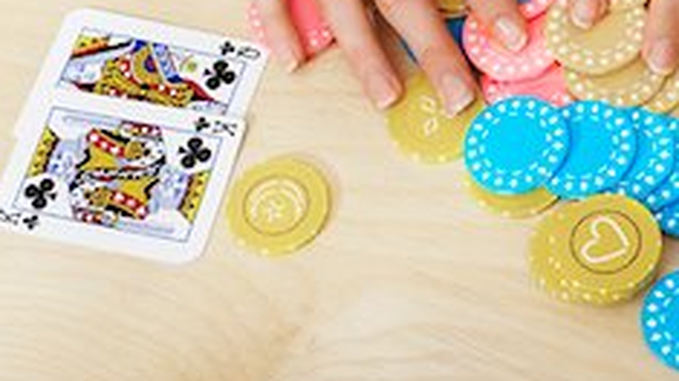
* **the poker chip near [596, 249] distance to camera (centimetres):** 69
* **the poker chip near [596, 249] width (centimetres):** 4
